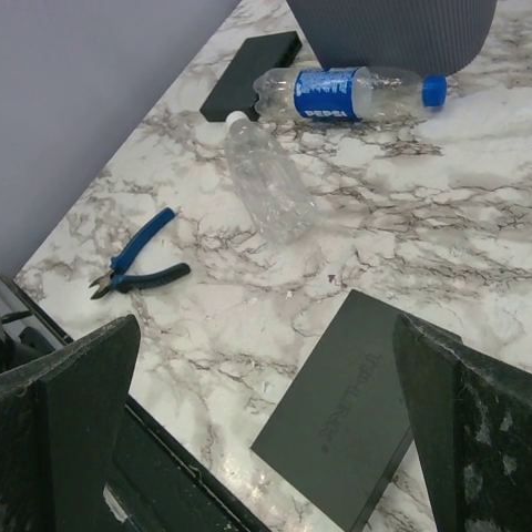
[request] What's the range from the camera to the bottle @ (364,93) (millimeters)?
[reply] 481
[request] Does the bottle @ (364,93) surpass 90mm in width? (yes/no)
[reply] No
